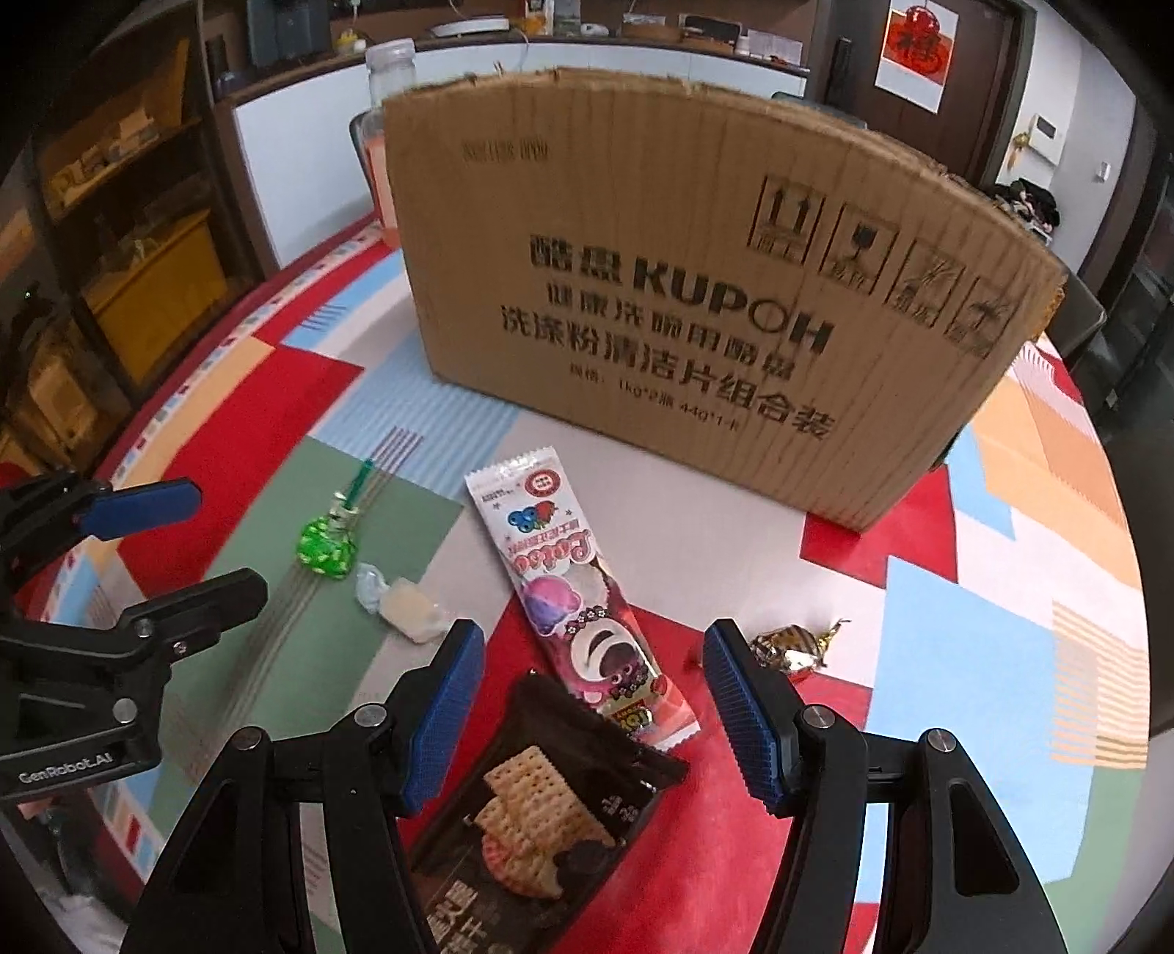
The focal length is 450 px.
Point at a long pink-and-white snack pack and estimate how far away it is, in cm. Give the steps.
Pixel: (580, 602)
Edge pixels: (534, 631), (618, 586)
Apparent size = √((618 − 534)² + (631 − 586)²) = 95 px
True size ≈ 3.4 cm
Distance = focal length × true size / apparent size = 450 × 3.4 / 95 = 16.1 cm
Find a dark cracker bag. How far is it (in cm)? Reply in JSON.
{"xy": [529, 815], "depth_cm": 11.1}
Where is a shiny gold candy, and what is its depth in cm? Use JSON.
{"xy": [793, 646], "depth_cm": 14.5}
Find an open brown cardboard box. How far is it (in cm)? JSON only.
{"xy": [705, 294], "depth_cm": 12.7}
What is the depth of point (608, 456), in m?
0.205
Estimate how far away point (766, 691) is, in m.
0.084
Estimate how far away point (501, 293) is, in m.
0.160
